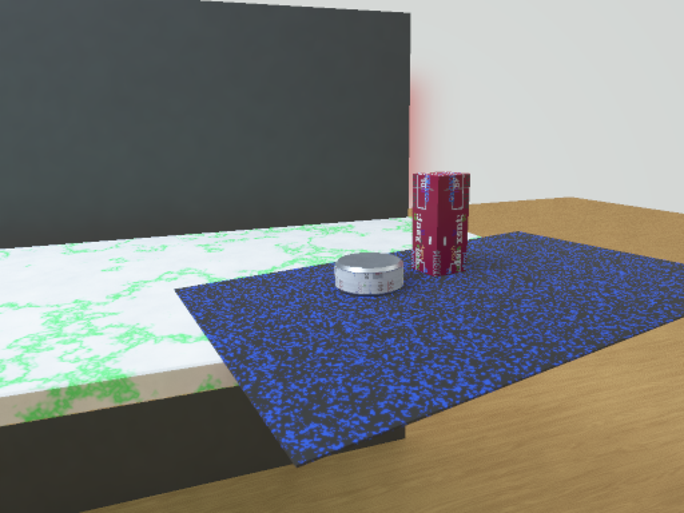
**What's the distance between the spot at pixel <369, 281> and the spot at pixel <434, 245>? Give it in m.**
0.122

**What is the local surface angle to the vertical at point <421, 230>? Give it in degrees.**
0

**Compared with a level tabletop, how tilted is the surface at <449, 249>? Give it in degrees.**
90

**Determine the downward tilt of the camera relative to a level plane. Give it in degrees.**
14

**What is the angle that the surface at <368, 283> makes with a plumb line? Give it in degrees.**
0

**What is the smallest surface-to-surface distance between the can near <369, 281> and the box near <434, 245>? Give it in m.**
0.052

